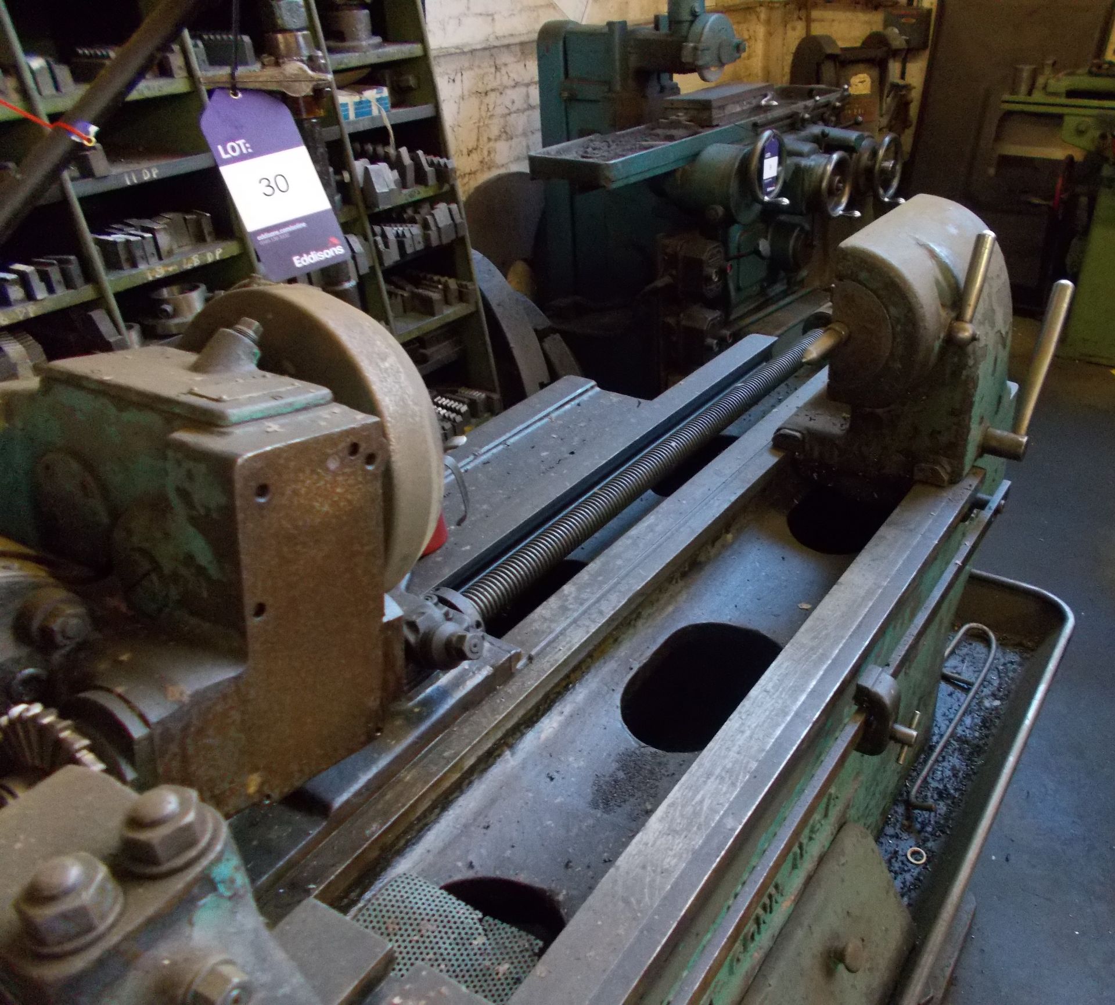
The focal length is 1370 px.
The camera depth at the purple auction lot tag at pixel (272,184) is 97.6 cm.
The Euclidean distance from the point at (586,724) to the purple auction lot tag at pixel (272,184) measures 44.2 cm.
The distance between the lens and the rusted bolt at pixel (68,904) is 59.5 cm.
A straight line from the point at (485,821) to the rusted bolt at pixel (68,904) would be 30.0 cm long.
Measured point to point, the point at (216,777) and the point at (180,404) are 19.7 cm apart.
Looking through the camera, the point at (180,404) is about 70.6 cm away.
